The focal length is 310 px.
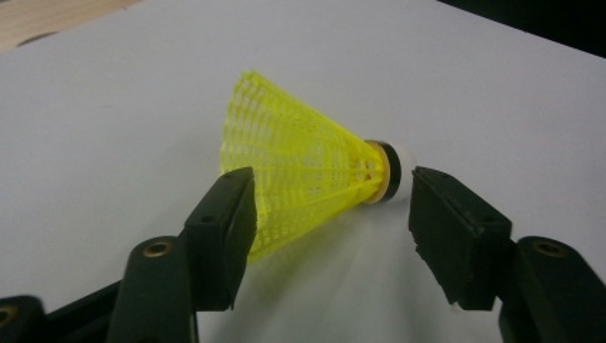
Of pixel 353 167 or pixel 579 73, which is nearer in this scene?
pixel 353 167

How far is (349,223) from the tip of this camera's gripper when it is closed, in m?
0.028

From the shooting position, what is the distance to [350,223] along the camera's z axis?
5.32 inches

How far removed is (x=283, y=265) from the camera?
0.396 ft

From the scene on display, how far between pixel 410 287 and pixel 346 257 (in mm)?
27

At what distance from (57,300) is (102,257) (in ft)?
0.058

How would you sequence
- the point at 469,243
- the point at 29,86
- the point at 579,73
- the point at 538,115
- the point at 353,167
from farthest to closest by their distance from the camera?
the point at 579,73 > the point at 538,115 > the point at 29,86 > the point at 353,167 > the point at 469,243

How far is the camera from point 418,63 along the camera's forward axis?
21.8 centimetres

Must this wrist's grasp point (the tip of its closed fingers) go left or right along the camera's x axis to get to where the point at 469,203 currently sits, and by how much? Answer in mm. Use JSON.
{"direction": "right", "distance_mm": 30}

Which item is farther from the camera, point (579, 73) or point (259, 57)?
point (579, 73)

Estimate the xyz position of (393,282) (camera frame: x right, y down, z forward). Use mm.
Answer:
(35, 43, 121)

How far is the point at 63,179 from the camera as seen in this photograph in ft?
0.433

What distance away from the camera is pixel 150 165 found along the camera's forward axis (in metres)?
0.142

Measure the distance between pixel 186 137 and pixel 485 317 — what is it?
0.151m

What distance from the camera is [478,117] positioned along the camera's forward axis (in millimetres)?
189

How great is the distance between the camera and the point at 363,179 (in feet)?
0.336

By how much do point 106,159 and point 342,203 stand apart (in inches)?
4.40

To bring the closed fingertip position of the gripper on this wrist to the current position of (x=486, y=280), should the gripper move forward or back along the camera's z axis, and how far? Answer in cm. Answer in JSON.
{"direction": "back", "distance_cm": 4.5}

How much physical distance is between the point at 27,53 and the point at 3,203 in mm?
106

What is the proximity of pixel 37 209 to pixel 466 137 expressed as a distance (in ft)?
0.689

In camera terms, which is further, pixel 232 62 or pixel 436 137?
pixel 232 62

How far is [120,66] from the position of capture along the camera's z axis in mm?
181

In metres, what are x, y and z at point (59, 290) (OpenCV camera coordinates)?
(-0.084, 0.041, 0.106)

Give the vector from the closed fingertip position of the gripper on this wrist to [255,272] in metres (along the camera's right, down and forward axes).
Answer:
(-0.028, 0.031, 0.004)

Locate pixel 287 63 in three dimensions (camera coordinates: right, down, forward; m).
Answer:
(-0.010, -0.070, 0.201)

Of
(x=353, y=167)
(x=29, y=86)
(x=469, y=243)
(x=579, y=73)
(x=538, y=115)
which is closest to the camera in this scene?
(x=469, y=243)

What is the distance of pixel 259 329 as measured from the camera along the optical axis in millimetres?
106
